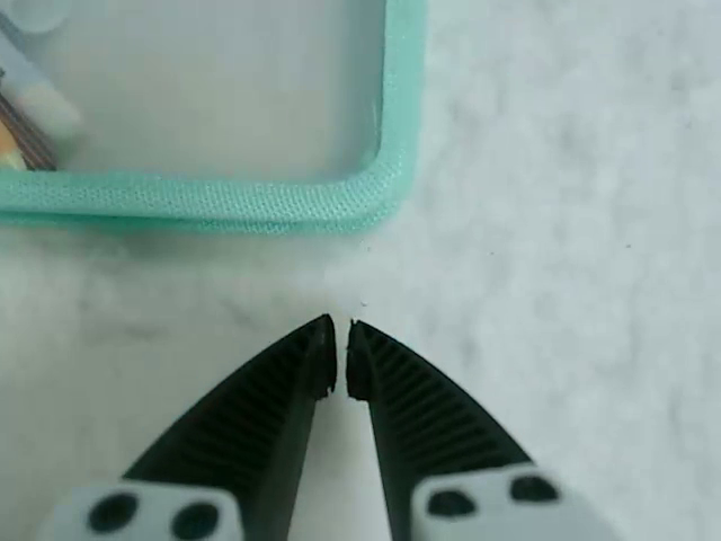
Measured point to point, the surface at (585,414) and the surface at (58,398) are 15.0 centimeters apart.
In camera coordinates, the surface at (33,418) has a depth of 14.6 centimeters.
As the crow flies, the surface at (221,178) to the surface at (319,92) is 3.9 centimeters.
In camera coordinates, the surface at (319,92) has a depth of 15.5 centimeters.
The camera is separated from the surface at (323,204) by 13.7 centimeters.
The straight-line distance between the surface at (33,418) and the surface at (323,204) is 10.4 centimeters.
The surface at (221,178) is at a depth of 15.3 centimeters.
